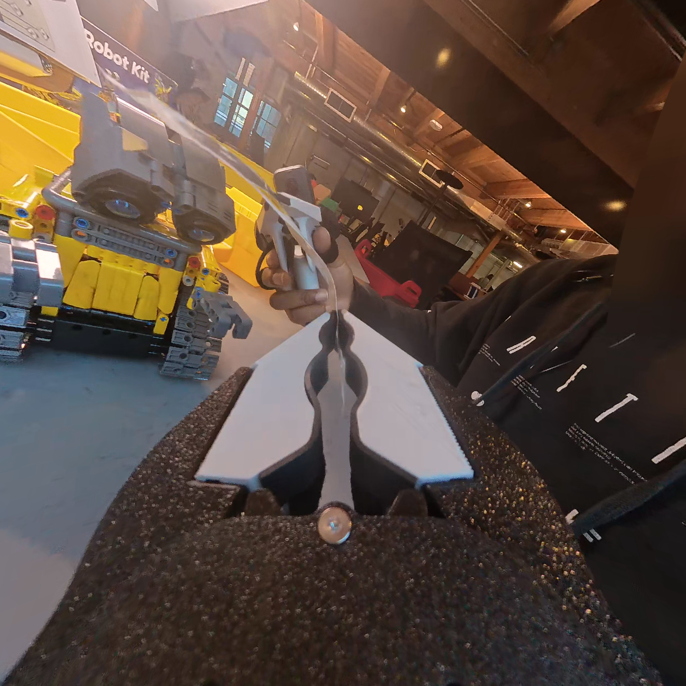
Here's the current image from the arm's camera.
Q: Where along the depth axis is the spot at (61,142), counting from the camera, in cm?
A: 43.1 centimeters
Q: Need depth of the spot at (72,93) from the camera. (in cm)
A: 46.1 centimeters
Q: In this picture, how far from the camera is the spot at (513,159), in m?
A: 3.629 meters
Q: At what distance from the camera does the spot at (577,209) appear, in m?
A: 3.945 meters
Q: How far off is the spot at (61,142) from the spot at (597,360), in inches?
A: 29.4 inches
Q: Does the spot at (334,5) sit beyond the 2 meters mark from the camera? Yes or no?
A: yes
